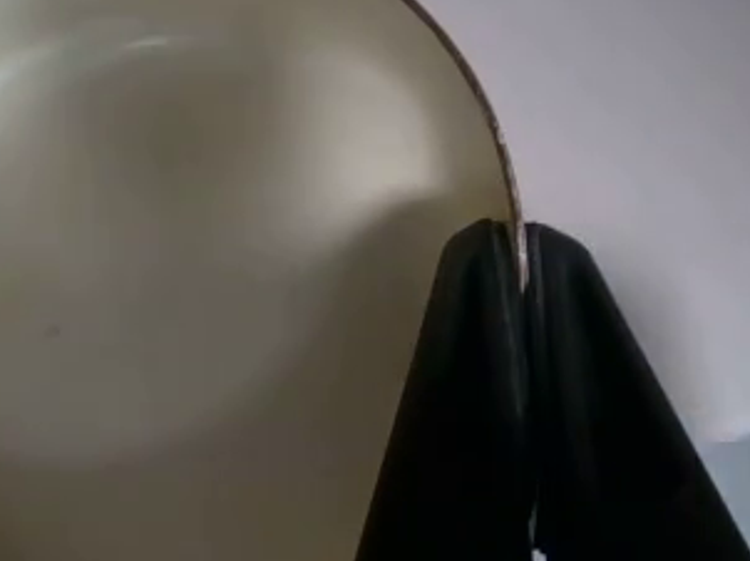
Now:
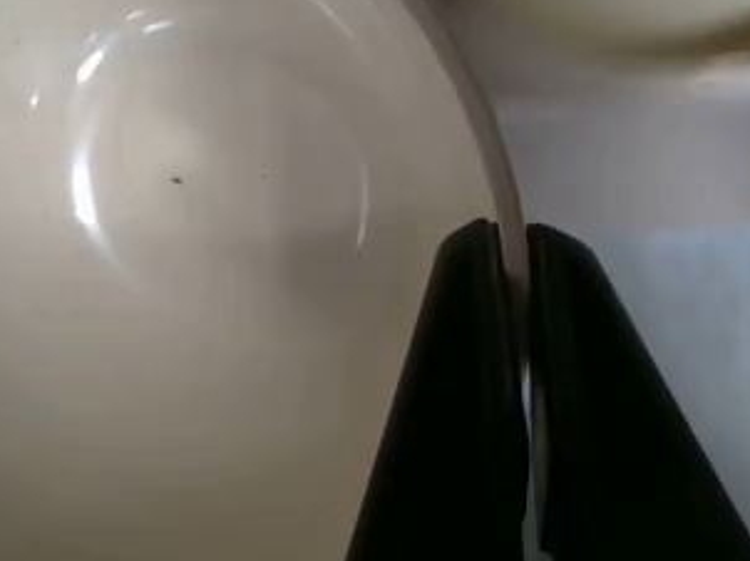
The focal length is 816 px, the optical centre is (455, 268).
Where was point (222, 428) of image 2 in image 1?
out of view
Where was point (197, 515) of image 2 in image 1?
out of view
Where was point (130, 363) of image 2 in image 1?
out of view
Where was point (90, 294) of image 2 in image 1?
out of view
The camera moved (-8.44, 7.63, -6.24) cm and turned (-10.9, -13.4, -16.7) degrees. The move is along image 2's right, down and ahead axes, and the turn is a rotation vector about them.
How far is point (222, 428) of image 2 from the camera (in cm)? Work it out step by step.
In image 1: out of view, so can't triangulate
Depth ≈ 17.7 cm
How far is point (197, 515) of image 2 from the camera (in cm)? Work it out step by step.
In image 1: out of view, so can't triangulate
Depth ≈ 16.7 cm
